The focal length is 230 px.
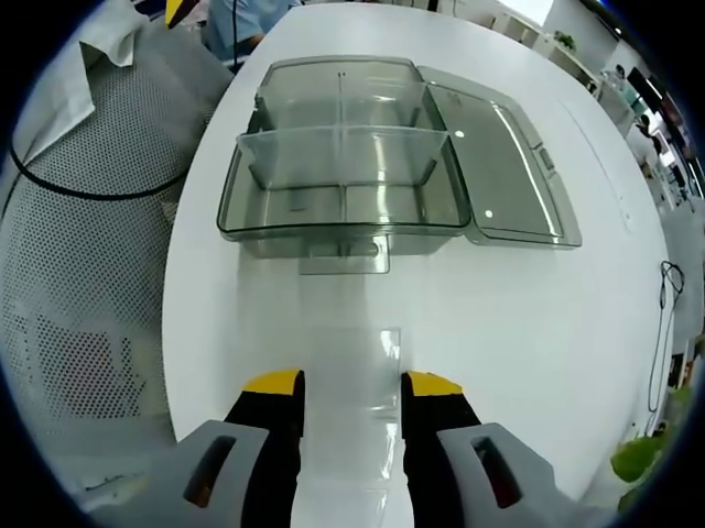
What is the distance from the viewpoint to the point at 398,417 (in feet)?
0.370

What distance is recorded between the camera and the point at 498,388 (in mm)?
116

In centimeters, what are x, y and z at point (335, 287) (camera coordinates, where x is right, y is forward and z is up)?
(-1.0, 13.1, -1.0)

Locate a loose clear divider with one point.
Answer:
[369, 374]

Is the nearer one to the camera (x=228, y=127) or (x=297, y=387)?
(x=297, y=387)

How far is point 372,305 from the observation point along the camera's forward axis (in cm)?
12.9

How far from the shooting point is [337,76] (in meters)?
0.144

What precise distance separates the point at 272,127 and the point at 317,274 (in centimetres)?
11.2

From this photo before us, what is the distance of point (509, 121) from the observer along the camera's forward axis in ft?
0.471

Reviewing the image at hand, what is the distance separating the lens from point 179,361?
0.116 m

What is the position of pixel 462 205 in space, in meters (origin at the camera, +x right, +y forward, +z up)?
(0.051, 0.099, 0.030)

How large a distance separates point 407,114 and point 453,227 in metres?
0.118

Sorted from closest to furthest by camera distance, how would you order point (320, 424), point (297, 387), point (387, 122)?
point (297, 387) < point (320, 424) < point (387, 122)

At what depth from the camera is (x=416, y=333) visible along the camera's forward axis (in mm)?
125

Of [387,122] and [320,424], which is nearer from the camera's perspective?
[320,424]

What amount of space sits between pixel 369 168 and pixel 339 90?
0.100 metres

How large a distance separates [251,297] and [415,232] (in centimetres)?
9.8

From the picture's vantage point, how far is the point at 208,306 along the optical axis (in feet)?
0.414
